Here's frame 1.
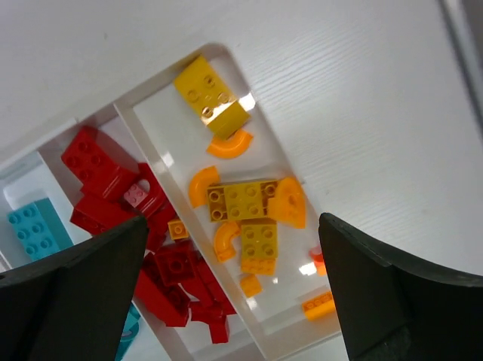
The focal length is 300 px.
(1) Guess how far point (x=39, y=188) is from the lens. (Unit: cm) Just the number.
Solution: 28.9
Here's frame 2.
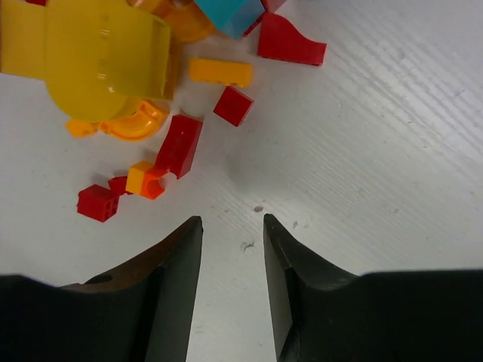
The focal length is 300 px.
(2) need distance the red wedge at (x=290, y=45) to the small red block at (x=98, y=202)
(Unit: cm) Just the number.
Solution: 14.7
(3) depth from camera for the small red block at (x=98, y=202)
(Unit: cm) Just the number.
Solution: 19.0
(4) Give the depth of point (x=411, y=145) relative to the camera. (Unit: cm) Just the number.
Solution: 15.8
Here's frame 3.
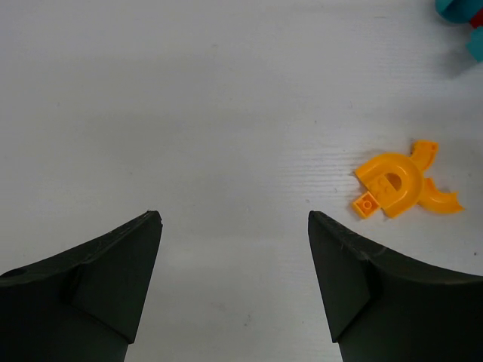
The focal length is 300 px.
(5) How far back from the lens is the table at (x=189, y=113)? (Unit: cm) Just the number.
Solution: 26.1
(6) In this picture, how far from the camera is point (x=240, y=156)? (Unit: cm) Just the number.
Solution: 25.1
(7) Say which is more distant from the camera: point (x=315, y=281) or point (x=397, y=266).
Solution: point (x=315, y=281)
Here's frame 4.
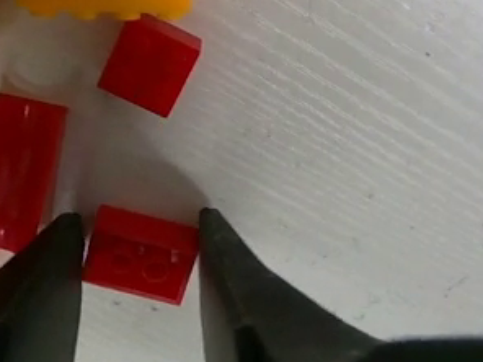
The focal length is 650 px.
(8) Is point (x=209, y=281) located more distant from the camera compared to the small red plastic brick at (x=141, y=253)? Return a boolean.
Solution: false
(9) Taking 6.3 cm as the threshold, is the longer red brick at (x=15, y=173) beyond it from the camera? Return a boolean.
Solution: true
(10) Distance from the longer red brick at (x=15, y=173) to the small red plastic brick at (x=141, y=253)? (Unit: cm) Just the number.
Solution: 3.4
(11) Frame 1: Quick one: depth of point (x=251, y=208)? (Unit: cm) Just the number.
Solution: 25.7
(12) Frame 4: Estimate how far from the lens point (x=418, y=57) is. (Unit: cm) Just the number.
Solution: 13.7
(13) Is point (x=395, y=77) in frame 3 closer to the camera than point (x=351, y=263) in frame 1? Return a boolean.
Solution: false
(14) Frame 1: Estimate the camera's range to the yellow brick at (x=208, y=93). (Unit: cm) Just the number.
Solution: 22.4
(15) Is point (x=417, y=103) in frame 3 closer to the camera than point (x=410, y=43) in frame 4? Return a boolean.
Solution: false
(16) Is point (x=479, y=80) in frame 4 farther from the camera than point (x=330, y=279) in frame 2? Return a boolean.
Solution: true
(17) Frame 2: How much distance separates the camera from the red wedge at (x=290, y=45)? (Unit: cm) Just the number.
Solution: 14.0
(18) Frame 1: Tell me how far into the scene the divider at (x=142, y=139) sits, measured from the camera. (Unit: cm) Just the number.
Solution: 25.8
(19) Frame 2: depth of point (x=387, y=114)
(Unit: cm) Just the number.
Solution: 15.5
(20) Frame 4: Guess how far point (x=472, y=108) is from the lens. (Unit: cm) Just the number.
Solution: 14.3
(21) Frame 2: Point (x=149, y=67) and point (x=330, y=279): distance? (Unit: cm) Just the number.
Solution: 10.2
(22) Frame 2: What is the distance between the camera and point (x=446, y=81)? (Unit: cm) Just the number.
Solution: 14.5
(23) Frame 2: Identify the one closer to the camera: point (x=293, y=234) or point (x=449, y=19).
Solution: point (x=449, y=19)
